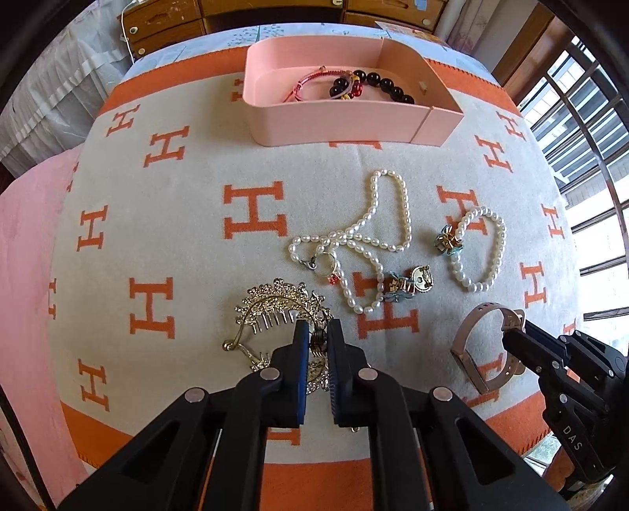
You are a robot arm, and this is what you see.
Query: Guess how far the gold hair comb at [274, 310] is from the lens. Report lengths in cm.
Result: 13.7 cm
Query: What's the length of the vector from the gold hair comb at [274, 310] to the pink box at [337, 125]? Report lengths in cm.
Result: 14.3 cm
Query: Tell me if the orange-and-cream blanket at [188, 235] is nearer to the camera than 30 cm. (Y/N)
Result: Y
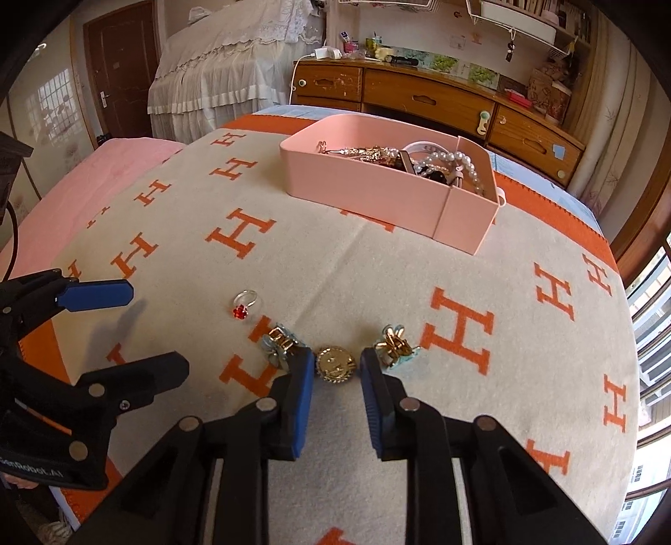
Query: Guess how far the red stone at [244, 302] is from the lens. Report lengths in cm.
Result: 15.0 cm
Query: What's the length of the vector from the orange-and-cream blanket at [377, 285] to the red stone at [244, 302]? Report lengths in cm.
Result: 8.4 cm
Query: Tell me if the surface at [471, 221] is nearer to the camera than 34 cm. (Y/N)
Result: Y
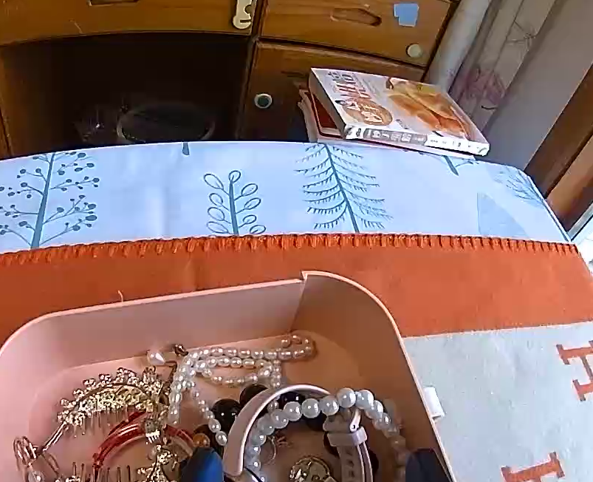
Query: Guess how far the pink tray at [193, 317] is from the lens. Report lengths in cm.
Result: 20.3 cm
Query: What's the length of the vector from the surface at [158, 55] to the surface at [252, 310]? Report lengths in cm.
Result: 99.3 cm
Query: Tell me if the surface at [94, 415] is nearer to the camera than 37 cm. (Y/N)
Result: Y
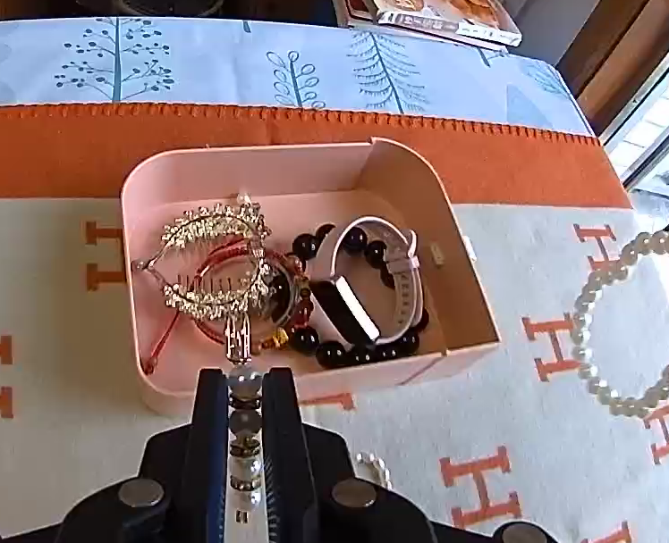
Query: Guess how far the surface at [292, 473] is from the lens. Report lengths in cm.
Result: 8.6 cm
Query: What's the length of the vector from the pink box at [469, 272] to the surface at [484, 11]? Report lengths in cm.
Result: 59.9 cm
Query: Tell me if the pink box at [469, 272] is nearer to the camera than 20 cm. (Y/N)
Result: N
